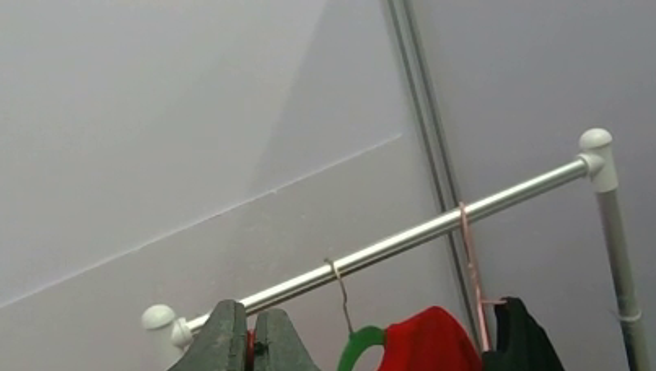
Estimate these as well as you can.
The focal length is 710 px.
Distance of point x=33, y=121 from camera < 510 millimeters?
no
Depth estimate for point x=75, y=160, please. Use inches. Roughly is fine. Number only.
30
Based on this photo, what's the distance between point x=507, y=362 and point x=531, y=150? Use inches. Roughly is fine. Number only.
14
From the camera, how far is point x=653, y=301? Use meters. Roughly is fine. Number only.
0.96
